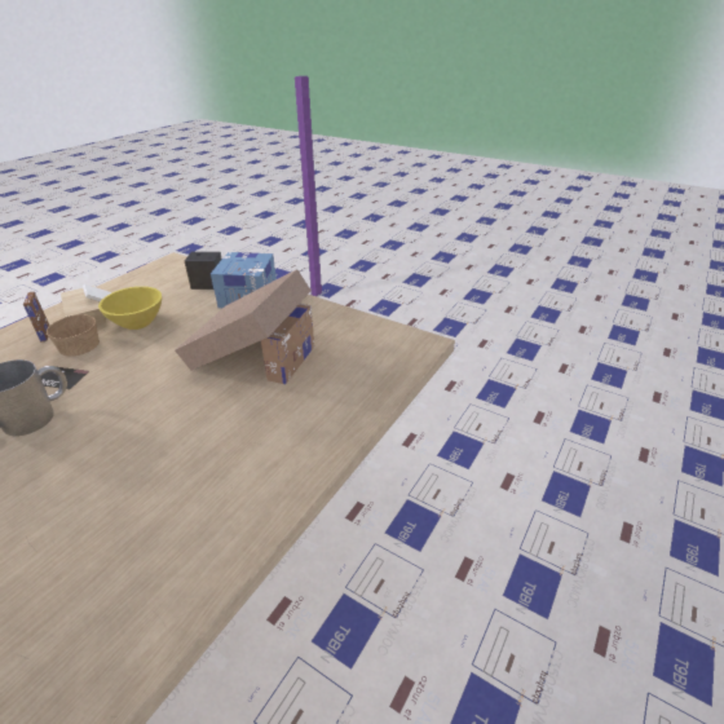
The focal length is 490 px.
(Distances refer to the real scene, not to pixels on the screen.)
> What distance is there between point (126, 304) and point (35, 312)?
about 6.4 inches
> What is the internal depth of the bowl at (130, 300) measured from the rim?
about 1.9 inches
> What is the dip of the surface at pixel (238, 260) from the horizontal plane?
about 0°
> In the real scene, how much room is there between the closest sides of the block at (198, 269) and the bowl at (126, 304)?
about 4.0 inches
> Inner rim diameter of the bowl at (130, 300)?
about 4.3 inches
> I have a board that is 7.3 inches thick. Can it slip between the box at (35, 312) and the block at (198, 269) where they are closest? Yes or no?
yes
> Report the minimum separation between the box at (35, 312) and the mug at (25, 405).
about 8.0 inches
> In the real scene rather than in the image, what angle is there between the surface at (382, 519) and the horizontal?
about 0°
